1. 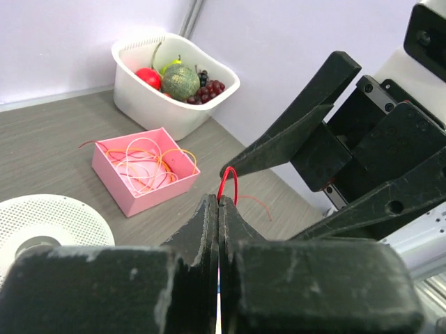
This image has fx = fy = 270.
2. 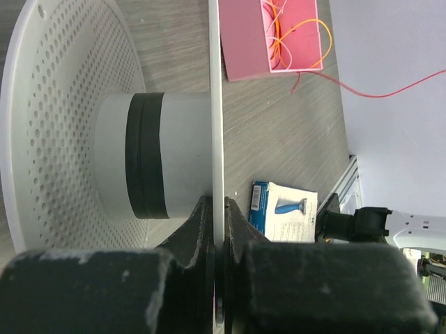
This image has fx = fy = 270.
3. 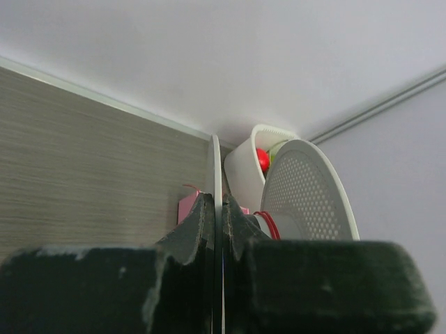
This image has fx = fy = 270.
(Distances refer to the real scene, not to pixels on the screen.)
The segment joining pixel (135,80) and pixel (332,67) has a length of 480 mm.
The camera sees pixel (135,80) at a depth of 622 mm.
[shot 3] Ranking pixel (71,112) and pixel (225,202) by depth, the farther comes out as pixel (71,112).
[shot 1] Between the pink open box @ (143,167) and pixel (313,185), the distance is 481 mm.
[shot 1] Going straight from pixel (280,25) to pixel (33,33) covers 590 mm.
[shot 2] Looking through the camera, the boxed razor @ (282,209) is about 451 mm away.
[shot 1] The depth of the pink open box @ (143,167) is 633 mm.
